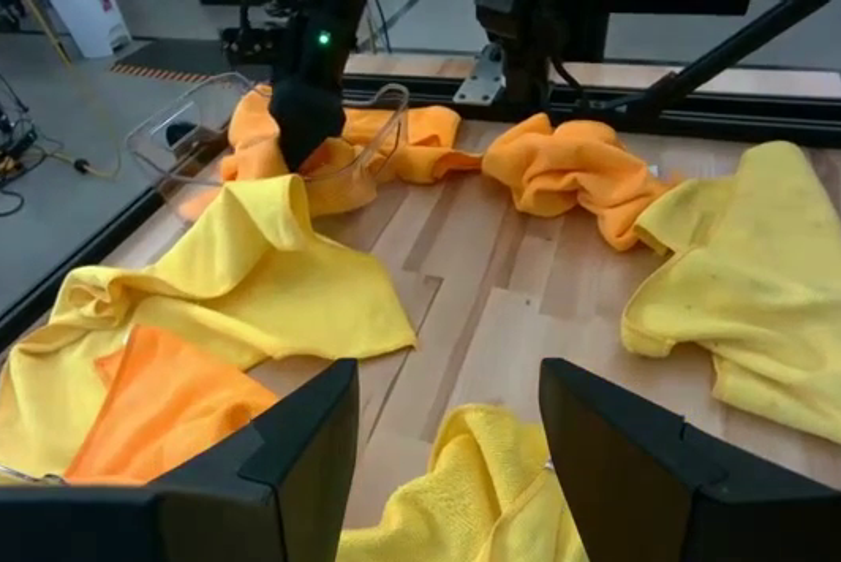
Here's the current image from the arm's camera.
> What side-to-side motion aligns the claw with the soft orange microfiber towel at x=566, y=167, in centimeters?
Right 13.7 cm.
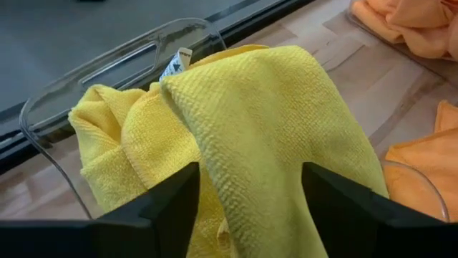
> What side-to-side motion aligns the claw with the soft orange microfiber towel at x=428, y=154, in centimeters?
Right 20.9 cm.
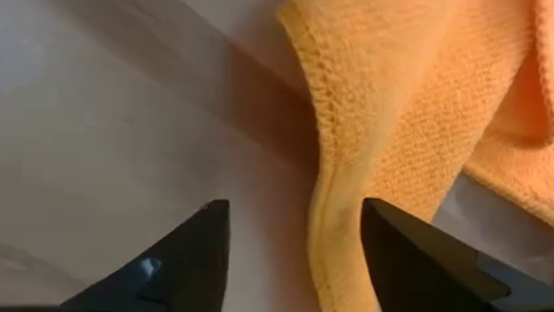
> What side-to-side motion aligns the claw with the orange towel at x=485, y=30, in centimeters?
Right 5.0 cm.
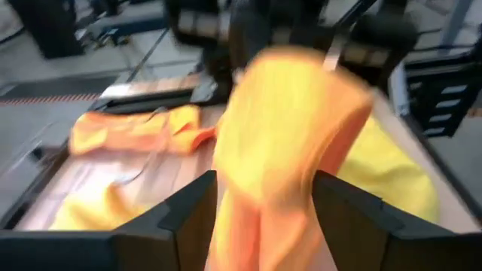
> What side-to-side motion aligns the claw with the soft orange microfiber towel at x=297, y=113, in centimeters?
Right 1.3 cm.
